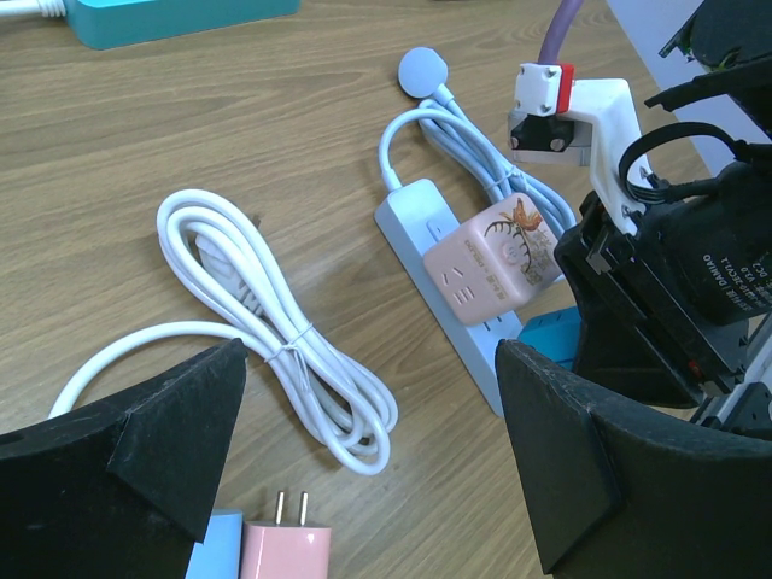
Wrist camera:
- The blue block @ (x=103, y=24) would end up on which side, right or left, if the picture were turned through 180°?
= right
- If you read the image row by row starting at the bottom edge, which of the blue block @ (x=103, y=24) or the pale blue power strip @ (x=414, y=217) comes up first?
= the pale blue power strip
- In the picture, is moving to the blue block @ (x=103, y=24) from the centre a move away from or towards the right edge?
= away from
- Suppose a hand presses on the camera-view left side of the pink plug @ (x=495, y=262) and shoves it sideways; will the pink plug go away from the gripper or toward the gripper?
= away from the gripper
